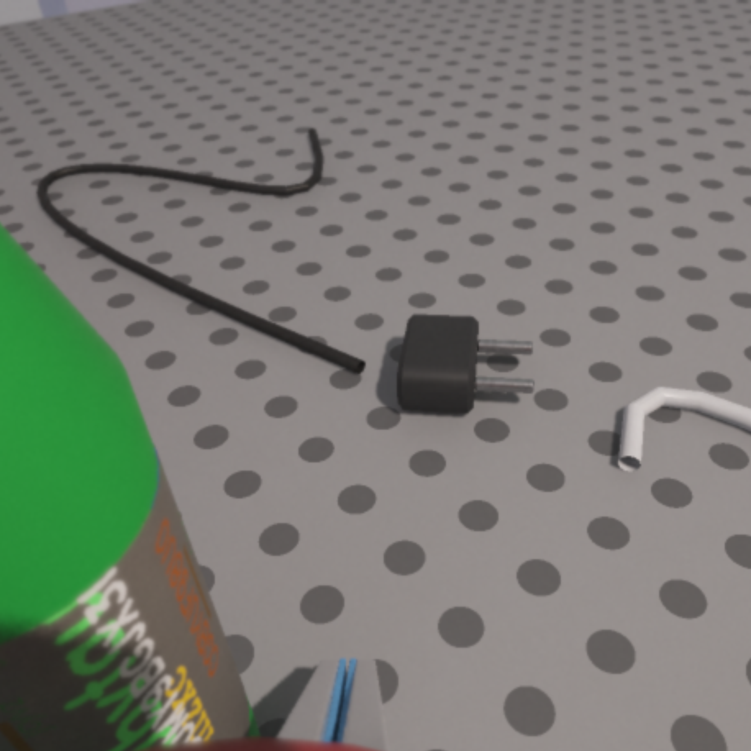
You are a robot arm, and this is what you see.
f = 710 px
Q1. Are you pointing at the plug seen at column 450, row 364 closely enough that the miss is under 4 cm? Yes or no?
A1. No.

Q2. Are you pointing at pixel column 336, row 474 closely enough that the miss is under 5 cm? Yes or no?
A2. Yes.

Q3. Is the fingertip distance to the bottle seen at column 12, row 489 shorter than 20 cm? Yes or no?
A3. Yes.

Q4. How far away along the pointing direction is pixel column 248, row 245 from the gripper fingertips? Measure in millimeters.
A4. 167 mm.

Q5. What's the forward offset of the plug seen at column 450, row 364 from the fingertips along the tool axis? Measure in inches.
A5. Estimated 2.7 in.

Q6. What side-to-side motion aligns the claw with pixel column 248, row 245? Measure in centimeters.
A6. Best guess: 5.4 cm to the left.

